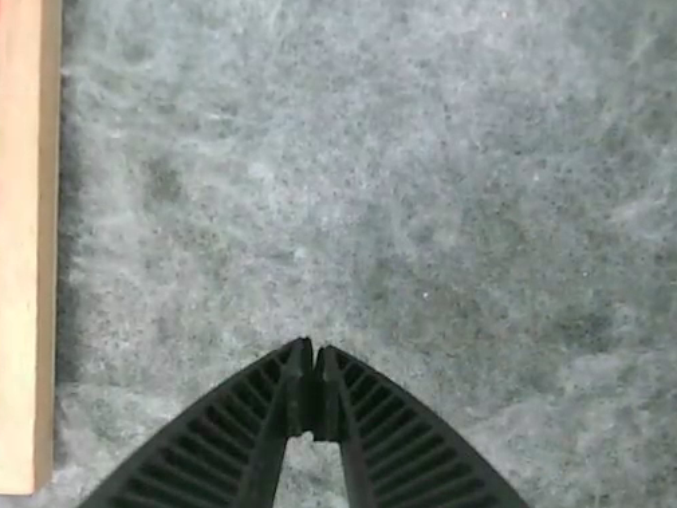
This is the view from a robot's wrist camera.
Tell me the distance between the camera and the spot at x=354, y=39. No need to be exact.
Depth: 0.14 metres.
Work out how far the spot at x=69, y=260 is from the camera's viewpoint. No need to be exact.
0.15 metres or so.
How far is the spot at x=536, y=2 from where the picture was taken? No need to be exact.
It's about 0.14 metres away.
camera to the spot at x=129, y=95 distance pls
No need to be exact.
Close to 0.14 metres.
